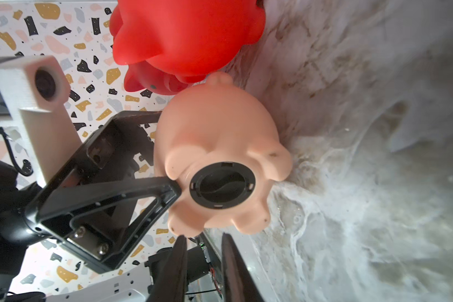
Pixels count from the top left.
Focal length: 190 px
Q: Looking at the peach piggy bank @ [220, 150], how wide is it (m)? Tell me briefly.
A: The peach piggy bank @ [220, 150] is roughly 0.082 meters across.
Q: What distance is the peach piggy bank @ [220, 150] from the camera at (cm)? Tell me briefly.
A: The depth of the peach piggy bank @ [220, 150] is 10.6 centimeters.
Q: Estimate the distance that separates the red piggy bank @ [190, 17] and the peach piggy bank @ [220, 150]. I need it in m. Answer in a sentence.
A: The direct distance between the red piggy bank @ [190, 17] and the peach piggy bank @ [220, 150] works out to 0.074 meters.
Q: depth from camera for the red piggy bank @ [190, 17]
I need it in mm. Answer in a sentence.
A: The distance between the lens and the red piggy bank @ [190, 17] is 108 millimeters.
